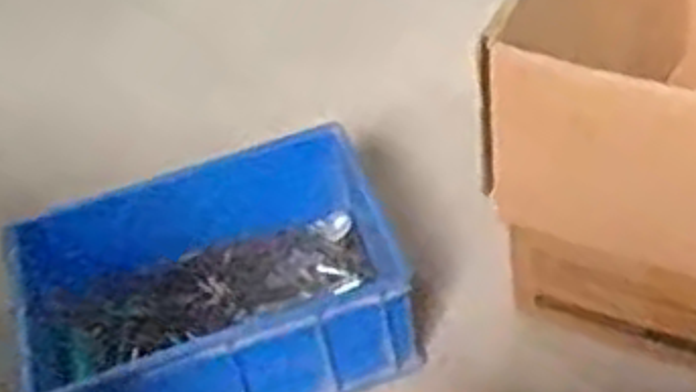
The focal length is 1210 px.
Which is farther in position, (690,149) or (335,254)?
(335,254)

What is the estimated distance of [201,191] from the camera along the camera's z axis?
1497mm

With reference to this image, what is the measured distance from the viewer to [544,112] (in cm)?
123.7

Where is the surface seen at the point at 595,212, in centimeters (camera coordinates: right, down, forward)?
(26.6, 1.8, 128.6)

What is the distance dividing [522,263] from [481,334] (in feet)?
0.326

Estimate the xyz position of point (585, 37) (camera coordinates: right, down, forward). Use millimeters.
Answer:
(293, -196, 1478)

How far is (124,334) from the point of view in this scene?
1.452 m

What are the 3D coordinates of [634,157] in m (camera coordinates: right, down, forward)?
(0.302, -0.041, 1.259)

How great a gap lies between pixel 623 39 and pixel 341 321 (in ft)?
1.733

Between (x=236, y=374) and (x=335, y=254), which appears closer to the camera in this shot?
(x=236, y=374)

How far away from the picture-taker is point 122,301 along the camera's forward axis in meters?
1.446

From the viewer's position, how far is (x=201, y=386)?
1.279m

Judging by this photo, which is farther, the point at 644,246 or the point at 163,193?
the point at 163,193

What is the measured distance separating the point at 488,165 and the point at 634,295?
231 mm

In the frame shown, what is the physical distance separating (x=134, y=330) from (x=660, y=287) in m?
0.613

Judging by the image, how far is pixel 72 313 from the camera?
1.399 metres

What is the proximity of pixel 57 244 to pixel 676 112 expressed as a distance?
0.694 m

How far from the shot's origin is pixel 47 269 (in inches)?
54.74

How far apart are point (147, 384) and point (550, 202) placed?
460 mm

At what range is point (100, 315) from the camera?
56.41 inches

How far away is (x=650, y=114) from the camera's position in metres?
1.235
